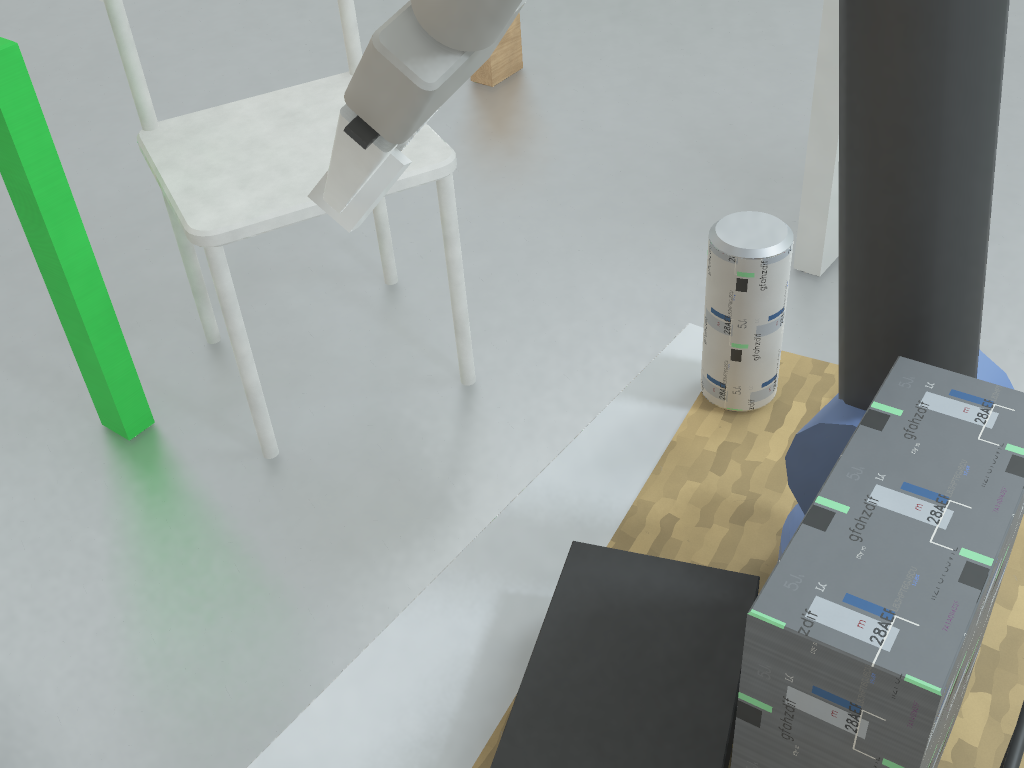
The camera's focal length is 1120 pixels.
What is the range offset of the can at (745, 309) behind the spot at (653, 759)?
19.5 cm

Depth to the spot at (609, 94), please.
293.1 cm

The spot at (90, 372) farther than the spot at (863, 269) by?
142.0 cm

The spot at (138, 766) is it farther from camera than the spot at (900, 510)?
yes

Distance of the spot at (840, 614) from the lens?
37.6 cm

